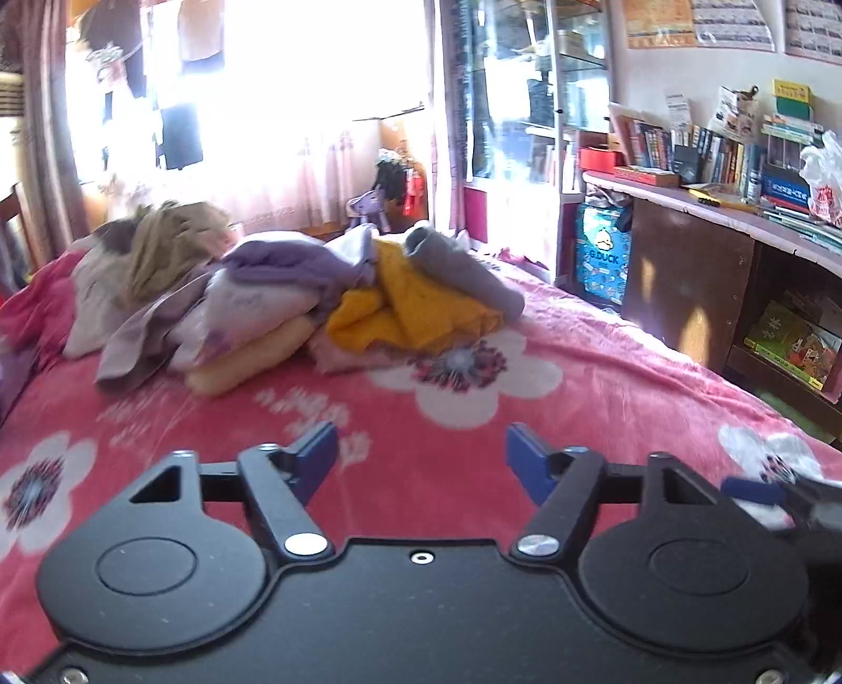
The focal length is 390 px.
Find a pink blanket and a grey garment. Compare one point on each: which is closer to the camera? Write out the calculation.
Pink blanket: at (422, 459), depth ≈ 34.3 cm
Grey garment: at (437, 255), depth ≈ 48.7 cm
Compare the depths: 34.3 < 48.7
Closer: pink blanket
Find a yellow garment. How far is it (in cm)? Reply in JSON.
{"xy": [410, 312], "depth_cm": 47.5}
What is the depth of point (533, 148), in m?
1.59
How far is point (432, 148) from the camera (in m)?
2.01
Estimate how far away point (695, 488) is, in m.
0.07
